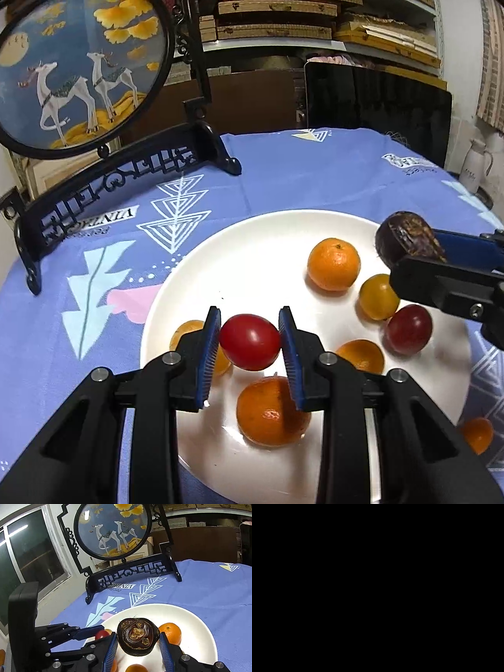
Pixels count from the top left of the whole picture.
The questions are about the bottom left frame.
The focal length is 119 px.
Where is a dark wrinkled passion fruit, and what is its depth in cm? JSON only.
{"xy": [138, 639], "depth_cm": 10.7}
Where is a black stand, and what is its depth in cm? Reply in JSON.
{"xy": [113, 524], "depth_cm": 35.7}
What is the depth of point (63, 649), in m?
0.284
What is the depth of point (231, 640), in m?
0.170
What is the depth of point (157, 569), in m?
0.463
